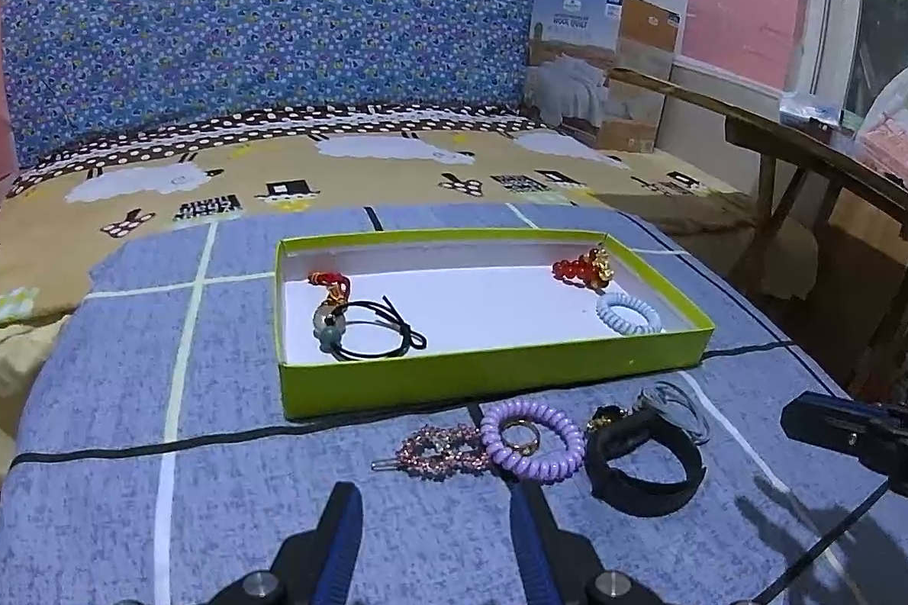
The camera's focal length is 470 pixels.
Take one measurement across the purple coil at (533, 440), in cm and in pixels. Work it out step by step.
Physical span ≈ 5.2 cm
Opposite edges: (481, 423), (583, 457)
Span in pixels = √((583 - 481)² + (457 - 423)²) = 108 px
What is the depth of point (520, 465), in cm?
20.6
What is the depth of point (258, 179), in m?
0.737
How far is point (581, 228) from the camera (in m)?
0.473
